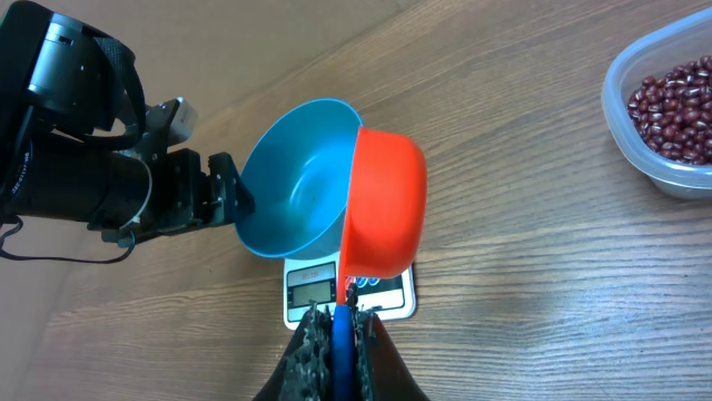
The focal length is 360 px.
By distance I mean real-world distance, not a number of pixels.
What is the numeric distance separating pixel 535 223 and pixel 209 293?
1.397 feet

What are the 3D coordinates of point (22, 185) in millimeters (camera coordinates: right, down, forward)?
(-192, -8, 208)

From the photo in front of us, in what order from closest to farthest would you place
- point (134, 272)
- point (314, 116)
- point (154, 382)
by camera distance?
1. point (314, 116)
2. point (154, 382)
3. point (134, 272)

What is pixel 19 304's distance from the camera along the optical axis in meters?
0.756

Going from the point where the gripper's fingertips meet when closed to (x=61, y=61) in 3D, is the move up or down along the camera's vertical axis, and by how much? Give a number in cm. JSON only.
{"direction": "up", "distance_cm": 11.8}

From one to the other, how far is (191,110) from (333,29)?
0.992ft

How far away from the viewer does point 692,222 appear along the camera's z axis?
0.248m

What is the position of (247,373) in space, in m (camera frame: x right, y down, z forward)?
(-0.121, 0.200, 0.412)

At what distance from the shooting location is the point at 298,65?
0.623 meters

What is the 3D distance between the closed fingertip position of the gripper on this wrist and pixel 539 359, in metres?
0.234

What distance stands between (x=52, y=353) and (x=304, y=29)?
0.782m

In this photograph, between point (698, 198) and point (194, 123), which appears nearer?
point (698, 198)

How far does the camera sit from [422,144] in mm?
407

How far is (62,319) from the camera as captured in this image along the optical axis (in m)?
0.747

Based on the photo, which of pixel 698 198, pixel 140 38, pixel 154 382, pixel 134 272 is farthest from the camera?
pixel 134 272

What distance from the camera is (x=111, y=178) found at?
0.254 metres

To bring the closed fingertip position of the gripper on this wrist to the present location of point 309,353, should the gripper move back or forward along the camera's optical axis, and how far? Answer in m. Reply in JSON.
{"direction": "back", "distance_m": 0.027}

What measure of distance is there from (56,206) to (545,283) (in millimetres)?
351

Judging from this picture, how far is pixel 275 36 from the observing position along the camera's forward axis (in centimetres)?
57.9

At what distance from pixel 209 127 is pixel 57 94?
528mm

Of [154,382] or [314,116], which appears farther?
[154,382]

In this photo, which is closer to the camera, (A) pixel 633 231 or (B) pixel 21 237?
(A) pixel 633 231

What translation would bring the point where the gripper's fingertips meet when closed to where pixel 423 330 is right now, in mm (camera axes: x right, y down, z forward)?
(63, 82, 226)

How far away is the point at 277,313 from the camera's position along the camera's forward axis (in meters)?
0.423

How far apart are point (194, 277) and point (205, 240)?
60mm

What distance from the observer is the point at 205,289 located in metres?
0.519

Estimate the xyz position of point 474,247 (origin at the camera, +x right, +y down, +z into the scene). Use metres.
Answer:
(0.110, 0.044, 0.326)
